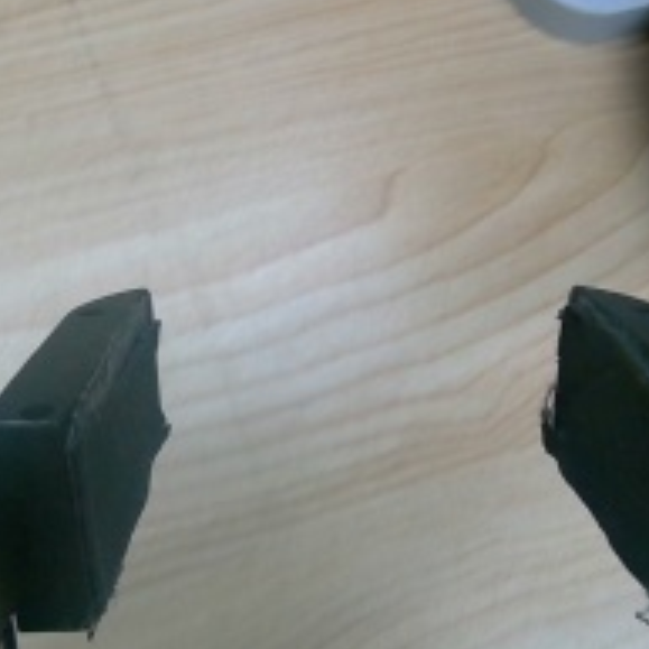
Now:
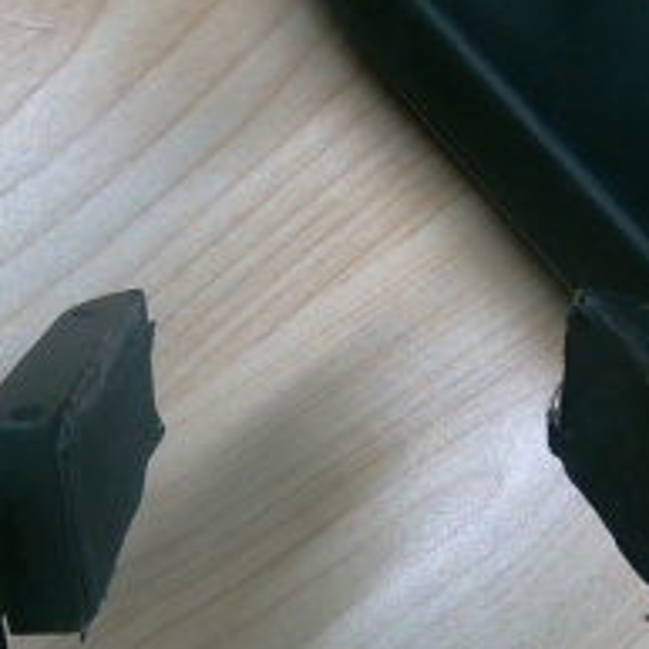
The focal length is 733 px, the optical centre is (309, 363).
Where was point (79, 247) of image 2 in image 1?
[501, 318]
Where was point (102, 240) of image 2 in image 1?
[517, 318]
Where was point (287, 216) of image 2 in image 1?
hidden
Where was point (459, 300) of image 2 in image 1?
out of view
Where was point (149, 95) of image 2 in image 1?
[558, 235]
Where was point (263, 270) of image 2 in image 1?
hidden
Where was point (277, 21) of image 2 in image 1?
out of view
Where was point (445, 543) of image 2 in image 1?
out of view
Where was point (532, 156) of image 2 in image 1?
out of view
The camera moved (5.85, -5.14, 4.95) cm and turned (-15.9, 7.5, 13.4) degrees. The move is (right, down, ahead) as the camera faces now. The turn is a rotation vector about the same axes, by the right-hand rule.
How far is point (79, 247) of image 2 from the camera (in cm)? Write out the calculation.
Same point in image 1: (501, 318)
Lens distortion: small
Without the rotation = (501, 318) rotated by (15.9, -7.5, -13.4) degrees = (370, 75)
Disparity in x = 370 - 79 = 291 px
Pixels from centre = 370 - 309 = 61 px
Depth = (focal length × move right - pixels from centre × move ahead) / disparity = (733 × 5.85 - 61 × 4.95) / 291 = (4288.05 - 301.95) / 291 = 3986.1 / 291 = 13.7 cm
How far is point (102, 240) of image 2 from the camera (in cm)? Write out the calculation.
Same point in image 1: (517, 318)
Lens distortion: small
Without the rotation = (517, 318) rotated by (15.9, -7.5, -13.4) degrees = (386, 72)
Disparity in x = 386 - 102 = 284 px
Pixels from centre = 386 - 309 = 77 px
Depth = (focal length × move right - pixels from centre × move ahead) / disparity = (733 × 5.85 - 77 × 4.95) / 284 = (4288.05 - 381.15) / 284 = 3906.9 / 284 = 13.8 cm
